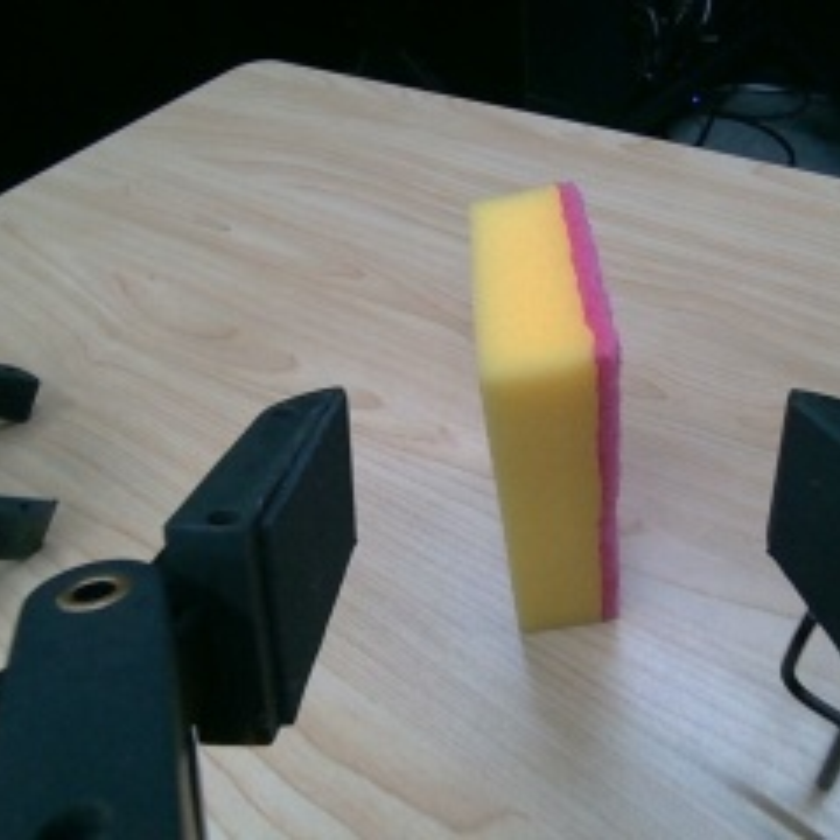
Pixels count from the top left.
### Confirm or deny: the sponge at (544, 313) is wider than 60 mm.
No

